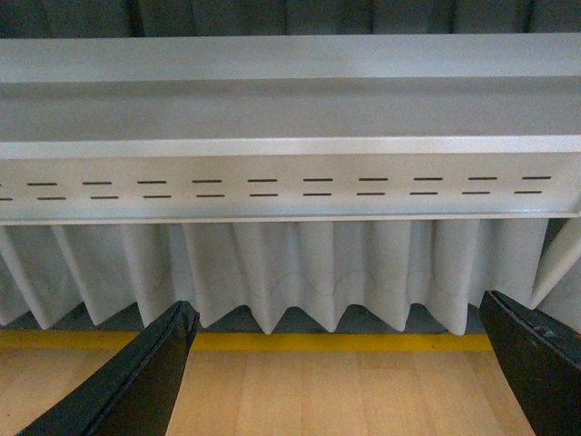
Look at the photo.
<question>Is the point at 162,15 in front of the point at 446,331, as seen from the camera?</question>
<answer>yes</answer>
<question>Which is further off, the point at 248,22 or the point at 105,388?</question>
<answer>the point at 248,22</answer>
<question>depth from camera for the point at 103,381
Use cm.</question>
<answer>6.9 centimetres</answer>
